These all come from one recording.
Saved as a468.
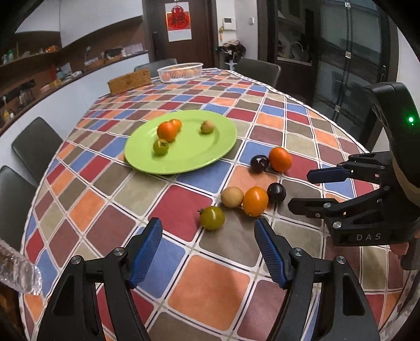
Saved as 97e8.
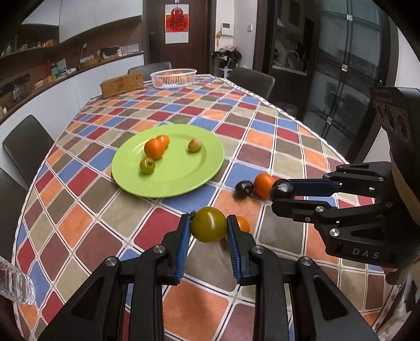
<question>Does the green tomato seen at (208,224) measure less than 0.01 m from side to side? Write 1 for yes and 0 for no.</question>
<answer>0</answer>
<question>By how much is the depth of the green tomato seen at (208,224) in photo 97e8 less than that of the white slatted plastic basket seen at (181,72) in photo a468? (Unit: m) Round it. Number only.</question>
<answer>0.59</answer>
